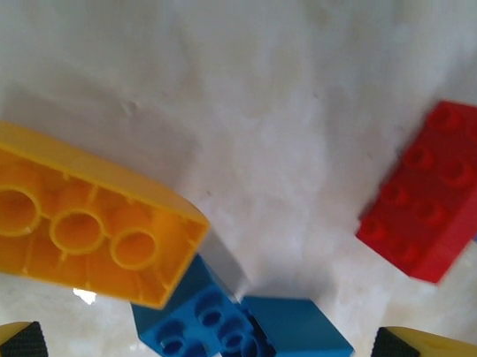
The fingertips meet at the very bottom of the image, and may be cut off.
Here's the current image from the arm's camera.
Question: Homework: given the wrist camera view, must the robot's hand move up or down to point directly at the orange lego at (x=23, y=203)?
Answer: up

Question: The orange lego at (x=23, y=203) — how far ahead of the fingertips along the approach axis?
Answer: roughly 0.9cm

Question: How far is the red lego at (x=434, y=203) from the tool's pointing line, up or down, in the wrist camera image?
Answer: 2.2cm up

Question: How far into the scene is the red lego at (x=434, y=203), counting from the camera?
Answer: roughly 12.2cm

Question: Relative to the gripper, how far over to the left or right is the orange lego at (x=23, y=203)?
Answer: 4.6cm to the left

